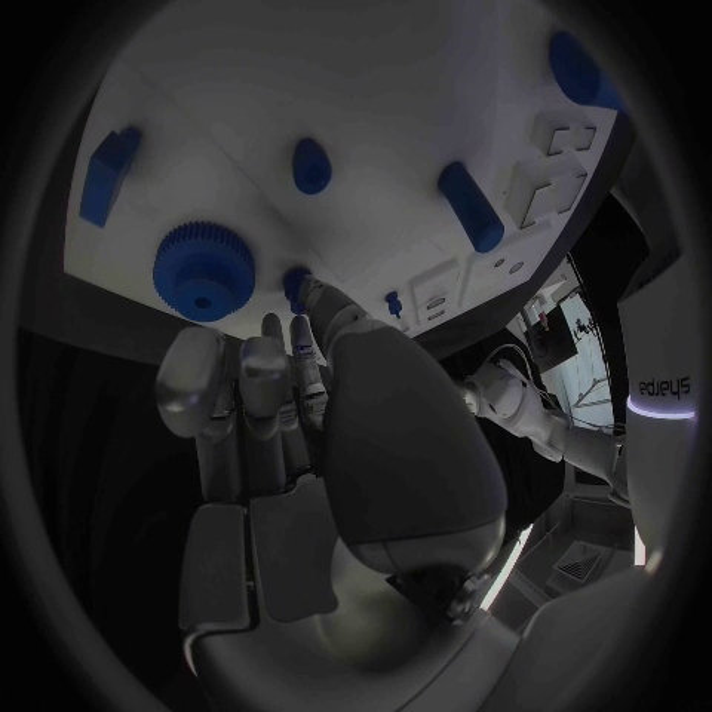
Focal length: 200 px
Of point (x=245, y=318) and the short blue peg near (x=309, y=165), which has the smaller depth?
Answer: The closer one is the short blue peg near (x=309, y=165).
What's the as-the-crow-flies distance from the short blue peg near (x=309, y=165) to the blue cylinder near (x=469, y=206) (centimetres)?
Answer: Estimated: 7 centimetres.
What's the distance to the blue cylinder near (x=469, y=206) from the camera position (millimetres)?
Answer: The blue cylinder near (x=469, y=206) sits about 73 millimetres away.
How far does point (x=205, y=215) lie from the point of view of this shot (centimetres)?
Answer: Roughly 7 centimetres.
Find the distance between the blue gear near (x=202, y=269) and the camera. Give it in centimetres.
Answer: Close to 8 centimetres.
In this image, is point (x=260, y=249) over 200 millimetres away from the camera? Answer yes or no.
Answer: No.
